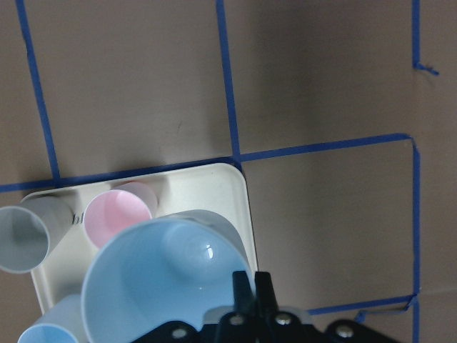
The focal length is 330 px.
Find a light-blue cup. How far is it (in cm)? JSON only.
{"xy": [166, 269], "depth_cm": 20.6}
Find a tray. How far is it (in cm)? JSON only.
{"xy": [211, 187], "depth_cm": 44.8}
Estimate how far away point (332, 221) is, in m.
0.47
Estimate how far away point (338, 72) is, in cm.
44.1
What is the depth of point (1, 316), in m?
0.45
